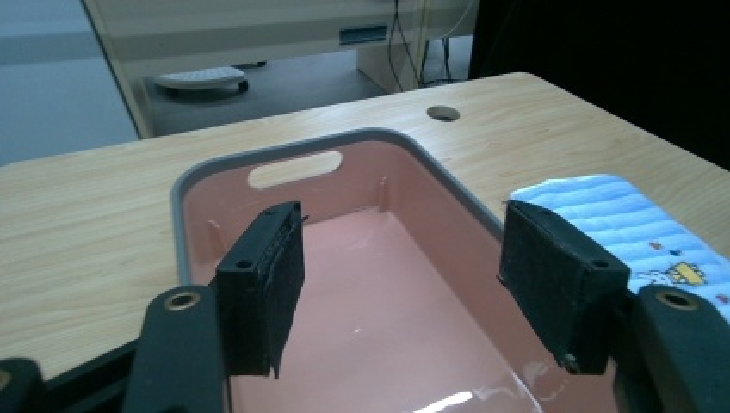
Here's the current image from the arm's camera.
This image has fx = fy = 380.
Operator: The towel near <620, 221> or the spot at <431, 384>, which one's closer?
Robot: The spot at <431, 384>
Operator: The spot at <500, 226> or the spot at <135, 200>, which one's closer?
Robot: The spot at <500, 226>
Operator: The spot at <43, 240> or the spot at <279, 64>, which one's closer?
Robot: The spot at <43, 240>
